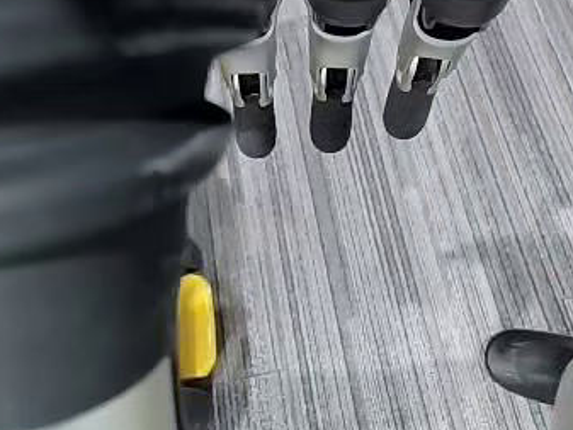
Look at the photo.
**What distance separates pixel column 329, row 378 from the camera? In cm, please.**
59.8

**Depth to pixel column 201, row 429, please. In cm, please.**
61.8

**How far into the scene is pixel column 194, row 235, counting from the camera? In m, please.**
0.704

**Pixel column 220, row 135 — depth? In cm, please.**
6.2

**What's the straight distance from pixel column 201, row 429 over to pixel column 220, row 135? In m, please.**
0.618

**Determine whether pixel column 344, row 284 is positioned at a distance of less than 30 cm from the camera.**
Nope.

